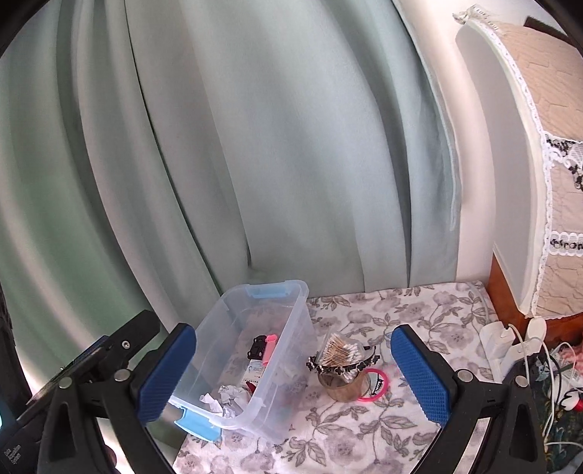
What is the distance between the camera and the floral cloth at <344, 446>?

Approximately 0.253 m

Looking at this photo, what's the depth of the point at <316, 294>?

Approximately 0.614 m

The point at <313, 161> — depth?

Approximately 0.437 m

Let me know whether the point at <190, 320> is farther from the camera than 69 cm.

No

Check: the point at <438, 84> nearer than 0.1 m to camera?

No

